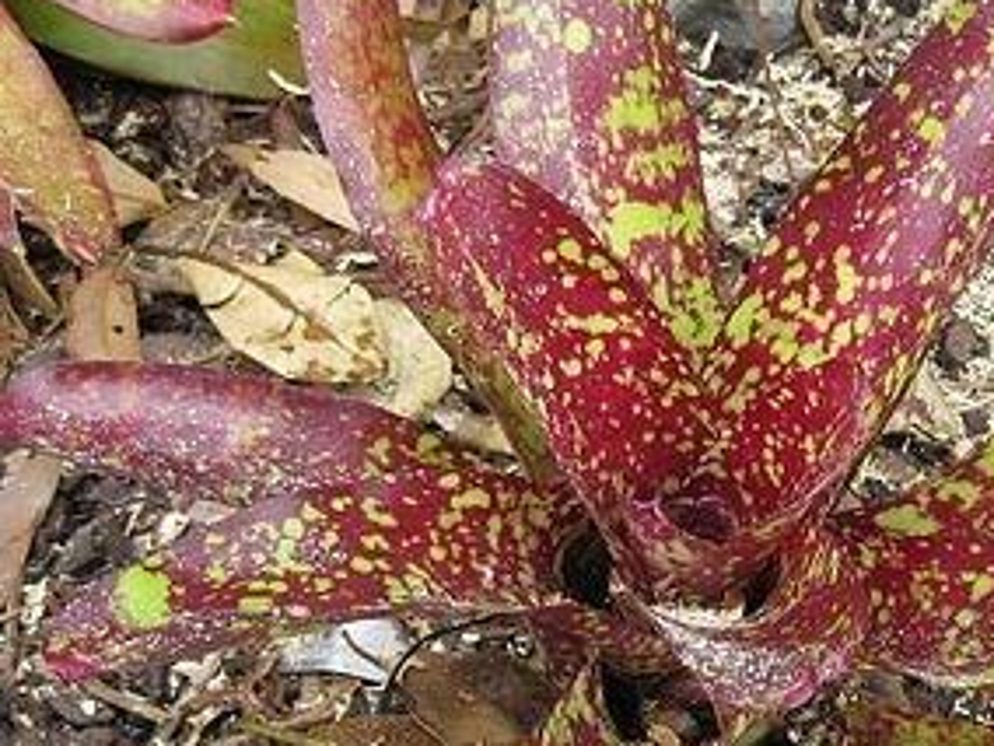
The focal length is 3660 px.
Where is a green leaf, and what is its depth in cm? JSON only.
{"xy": [180, 64], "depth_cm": 81.7}
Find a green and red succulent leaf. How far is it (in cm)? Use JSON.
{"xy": [890, 239], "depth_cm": 58.4}
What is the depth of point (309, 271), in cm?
79.8
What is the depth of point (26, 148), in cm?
75.9
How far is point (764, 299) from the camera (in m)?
0.592
